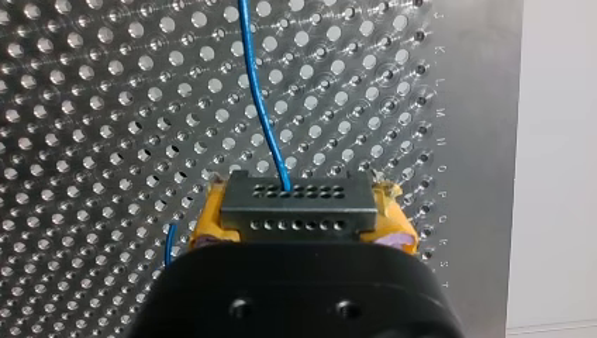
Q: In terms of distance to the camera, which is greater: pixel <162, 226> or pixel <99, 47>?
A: pixel <162, 226>
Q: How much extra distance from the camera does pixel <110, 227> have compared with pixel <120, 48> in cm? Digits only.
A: 5.3
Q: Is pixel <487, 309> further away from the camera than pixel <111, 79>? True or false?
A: true
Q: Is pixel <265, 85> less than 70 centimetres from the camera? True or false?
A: true
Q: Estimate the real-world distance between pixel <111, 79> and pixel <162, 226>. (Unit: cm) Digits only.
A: 11.3
